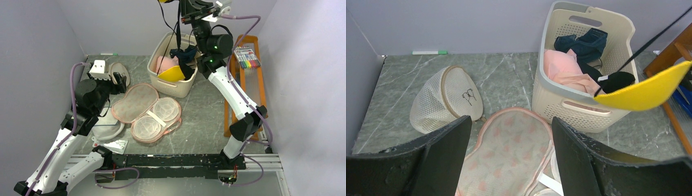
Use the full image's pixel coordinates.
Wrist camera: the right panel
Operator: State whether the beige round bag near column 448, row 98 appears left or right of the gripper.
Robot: Left
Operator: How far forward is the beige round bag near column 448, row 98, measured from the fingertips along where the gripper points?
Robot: 180mm
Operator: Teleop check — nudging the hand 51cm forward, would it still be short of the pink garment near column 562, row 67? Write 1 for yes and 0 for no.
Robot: 0
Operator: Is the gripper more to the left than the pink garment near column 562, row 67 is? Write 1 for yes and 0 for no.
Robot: 1
